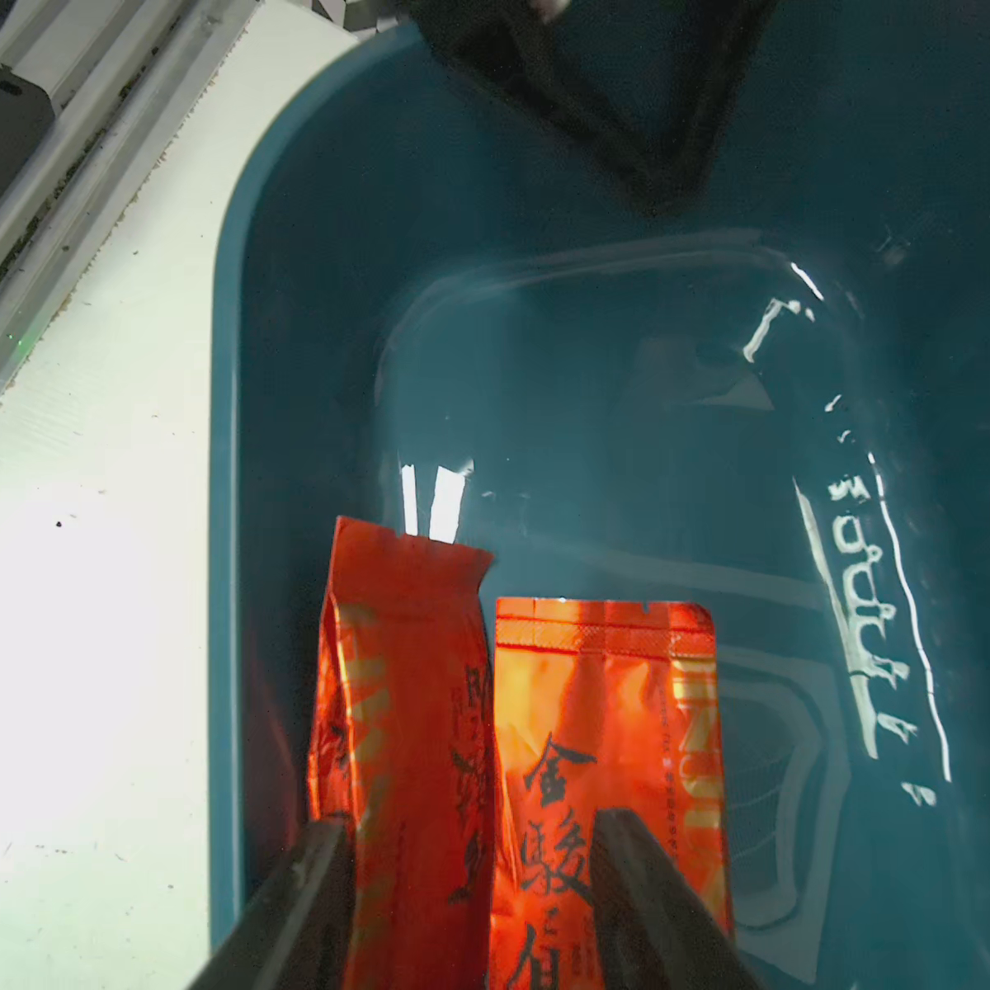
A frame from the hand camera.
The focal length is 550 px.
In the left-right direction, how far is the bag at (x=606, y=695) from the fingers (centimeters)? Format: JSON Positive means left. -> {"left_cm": -3.3}
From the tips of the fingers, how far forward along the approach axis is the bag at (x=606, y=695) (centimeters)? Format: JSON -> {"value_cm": 2.6}
